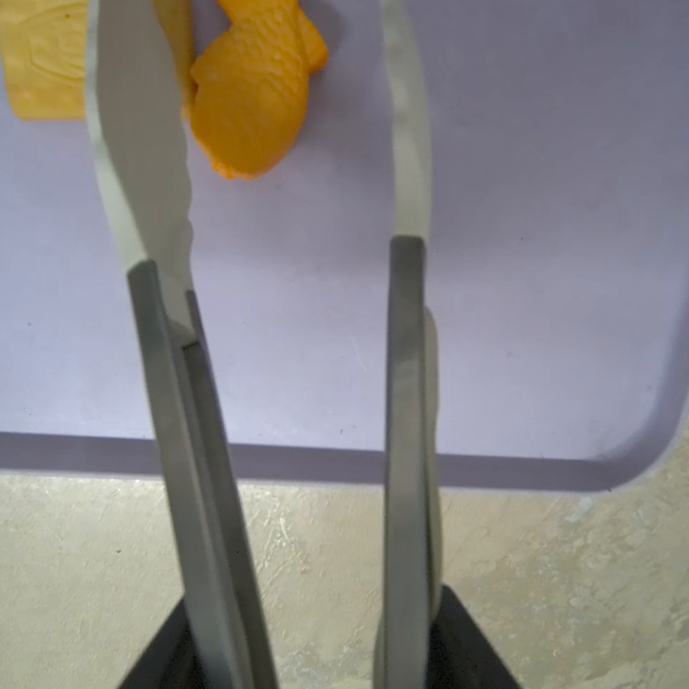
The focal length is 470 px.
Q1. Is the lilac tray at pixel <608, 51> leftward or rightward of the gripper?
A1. Right.

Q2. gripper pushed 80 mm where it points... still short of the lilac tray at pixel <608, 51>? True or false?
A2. True.

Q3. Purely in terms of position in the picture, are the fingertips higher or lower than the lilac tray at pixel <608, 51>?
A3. Lower.

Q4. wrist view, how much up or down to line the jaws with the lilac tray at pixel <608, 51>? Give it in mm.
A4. Up by 102 mm.

